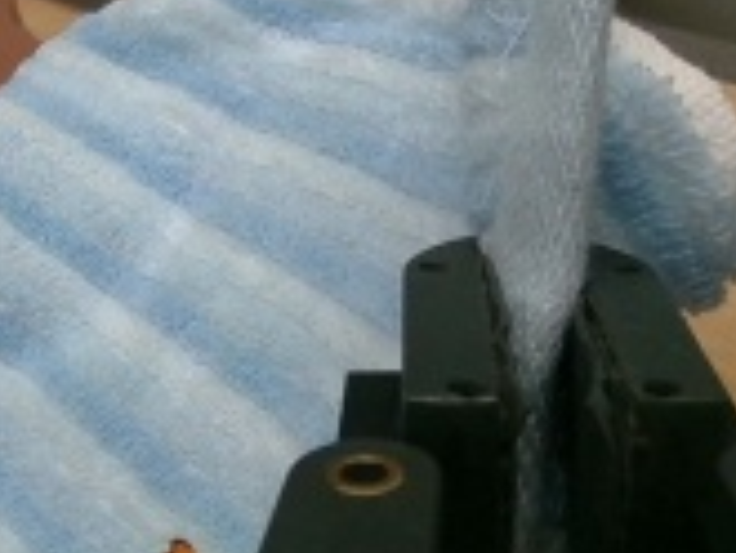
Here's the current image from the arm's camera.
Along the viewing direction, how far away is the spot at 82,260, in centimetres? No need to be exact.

I'd say 16 cm.

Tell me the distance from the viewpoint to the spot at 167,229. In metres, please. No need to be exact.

Its depth is about 0.16 m.

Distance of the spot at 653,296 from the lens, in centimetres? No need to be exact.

It's roughly 9 cm from the lens.

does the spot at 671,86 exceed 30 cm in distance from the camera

No.

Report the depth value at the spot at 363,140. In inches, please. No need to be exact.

Maybe 6 in.

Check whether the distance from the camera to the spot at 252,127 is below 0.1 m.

No.

